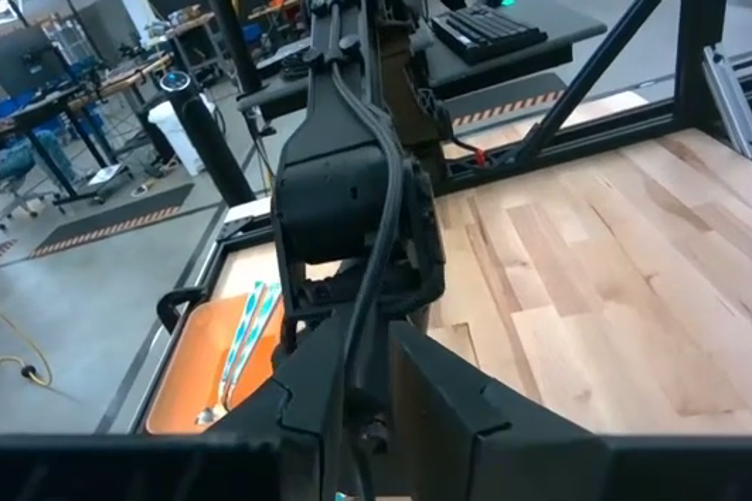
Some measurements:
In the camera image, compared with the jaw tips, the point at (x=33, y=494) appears lower.
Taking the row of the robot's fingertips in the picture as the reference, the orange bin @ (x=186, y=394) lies below it.
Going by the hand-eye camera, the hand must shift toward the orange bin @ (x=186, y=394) down.
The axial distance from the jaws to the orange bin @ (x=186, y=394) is 12 inches.
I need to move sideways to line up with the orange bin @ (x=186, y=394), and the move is 6 inches left.
